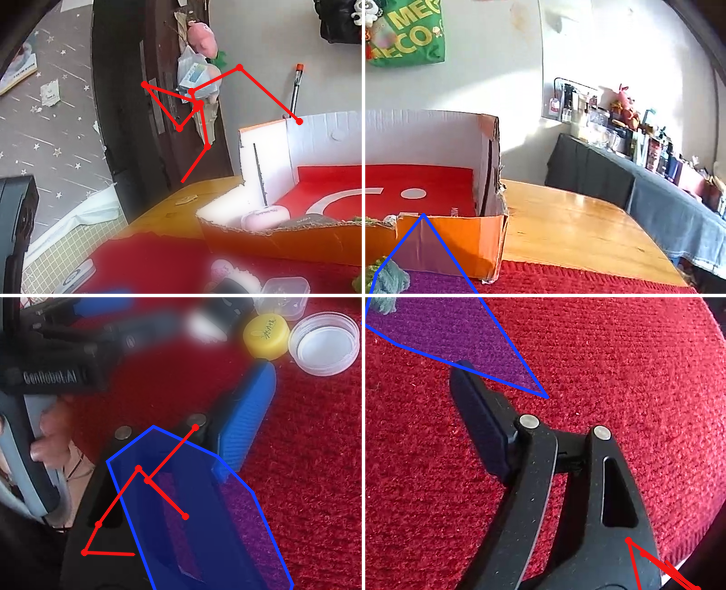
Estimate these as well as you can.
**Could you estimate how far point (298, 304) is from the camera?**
About 7.0 inches

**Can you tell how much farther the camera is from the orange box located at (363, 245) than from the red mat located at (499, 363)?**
About 2.1 inches

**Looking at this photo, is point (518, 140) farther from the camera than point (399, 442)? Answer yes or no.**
Yes

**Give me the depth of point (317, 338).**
About 6.3 inches

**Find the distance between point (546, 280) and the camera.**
About 7.5 inches

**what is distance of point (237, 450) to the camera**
About 2.7 inches

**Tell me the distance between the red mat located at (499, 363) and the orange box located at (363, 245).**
About 4.7 inches

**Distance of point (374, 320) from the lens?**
About 7.0 inches

